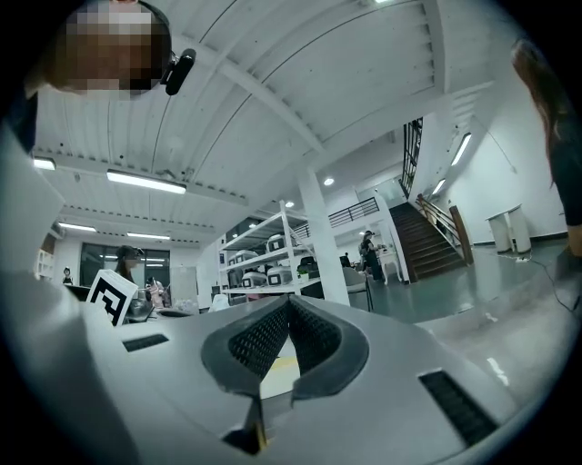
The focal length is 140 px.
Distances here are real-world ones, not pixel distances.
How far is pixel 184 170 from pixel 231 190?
37.28 inches

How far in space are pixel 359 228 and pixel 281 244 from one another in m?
5.922

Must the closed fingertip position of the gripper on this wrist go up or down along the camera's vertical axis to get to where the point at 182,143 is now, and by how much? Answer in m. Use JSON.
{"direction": "up", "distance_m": 1.002}

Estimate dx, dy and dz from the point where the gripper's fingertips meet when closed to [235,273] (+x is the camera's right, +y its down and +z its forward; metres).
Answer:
(-2.527, 1.944, 5.791)

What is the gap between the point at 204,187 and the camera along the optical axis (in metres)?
2.209

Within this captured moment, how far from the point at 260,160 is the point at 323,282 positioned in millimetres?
1991

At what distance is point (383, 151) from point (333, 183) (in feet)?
9.682

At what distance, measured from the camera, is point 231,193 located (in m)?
2.626

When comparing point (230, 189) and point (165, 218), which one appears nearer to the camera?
point (230, 189)

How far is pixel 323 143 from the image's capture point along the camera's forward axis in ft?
6.009

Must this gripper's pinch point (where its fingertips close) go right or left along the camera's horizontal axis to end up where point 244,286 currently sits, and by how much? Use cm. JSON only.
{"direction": "left", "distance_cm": 75.2}

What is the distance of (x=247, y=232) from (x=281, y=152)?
1320 mm

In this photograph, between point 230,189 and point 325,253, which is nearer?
point 325,253

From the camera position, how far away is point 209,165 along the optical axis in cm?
181.9

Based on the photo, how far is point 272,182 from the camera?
247.0 cm

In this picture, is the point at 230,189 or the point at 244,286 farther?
the point at 230,189

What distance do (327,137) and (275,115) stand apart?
0.823 m

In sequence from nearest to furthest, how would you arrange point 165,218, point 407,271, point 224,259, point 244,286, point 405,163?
point 244,286, point 407,271, point 165,218, point 405,163, point 224,259

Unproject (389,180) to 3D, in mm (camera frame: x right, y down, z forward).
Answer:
(5283, -2698, 6231)

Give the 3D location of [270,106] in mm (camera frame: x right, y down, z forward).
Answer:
(-208, -1243, 1095)

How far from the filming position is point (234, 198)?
2654 mm

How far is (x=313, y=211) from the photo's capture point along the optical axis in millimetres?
1842

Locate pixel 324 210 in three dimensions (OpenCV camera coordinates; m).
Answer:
(0.459, -0.282, 1.879)

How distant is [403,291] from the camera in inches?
80.25

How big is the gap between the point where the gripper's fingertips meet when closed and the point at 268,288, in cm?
168.8

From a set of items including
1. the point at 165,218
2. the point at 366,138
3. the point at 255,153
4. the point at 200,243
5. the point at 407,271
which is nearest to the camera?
the point at 366,138

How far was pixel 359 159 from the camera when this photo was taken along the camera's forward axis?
5693 mm
